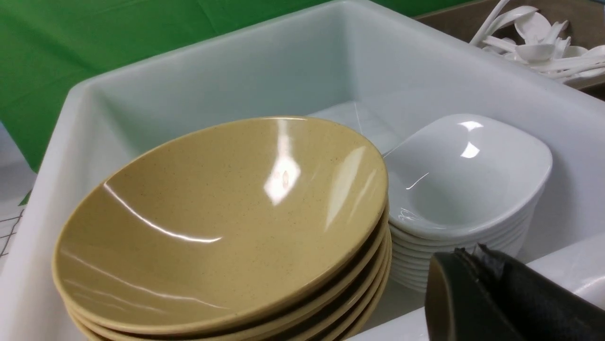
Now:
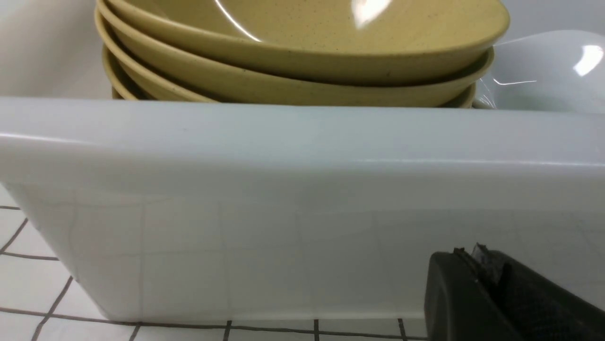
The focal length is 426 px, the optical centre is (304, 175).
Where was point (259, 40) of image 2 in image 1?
[204, 223]
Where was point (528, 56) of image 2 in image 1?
[423, 149]
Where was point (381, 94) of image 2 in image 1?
[309, 307]
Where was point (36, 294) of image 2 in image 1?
out of view
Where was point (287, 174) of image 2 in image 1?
out of view
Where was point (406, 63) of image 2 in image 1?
[317, 280]
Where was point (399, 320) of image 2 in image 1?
out of view
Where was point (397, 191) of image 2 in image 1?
out of view
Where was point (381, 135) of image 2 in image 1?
out of view
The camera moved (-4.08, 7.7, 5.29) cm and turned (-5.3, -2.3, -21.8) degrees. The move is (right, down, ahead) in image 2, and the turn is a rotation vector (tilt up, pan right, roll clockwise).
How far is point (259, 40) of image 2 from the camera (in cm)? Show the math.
Same point in image 1: (204, 223)
Lens distortion: small
Without the rotation = (204, 223) rotated by (5.3, 2.3, 21.8) degrees = (219, 147)
Disparity in y = 147 - 40 = 107 px
Pixels from centre = 147 - 175 = -28 px
Depth = (focal length * move down - pixels from centre * move ahead) / disparity = (426 * 7.7 - (-28) * 5.29) / 107 = (3280.2 - (-148.12)) / 107 = 3428.32 / 107 = 32.0 cm
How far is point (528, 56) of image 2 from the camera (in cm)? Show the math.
Same point in image 1: (423, 149)
Lens distortion: small
Without the rotation = (423, 149) rotated by (5.3, 2.3, 21.8) degrees = (451, 160)
Disparity in y = 160 - 56 = 104 px
Pixels from centre = 160 - 175 = -15 px
Depth = (focal length * move down - pixels from centre * move ahead) / disparity = (426 * 7.7 - (-15) * 5.29) / 104 = (3280.2 - (-79.35)) / 104 = 3359.55 / 104 = 32.3 cm
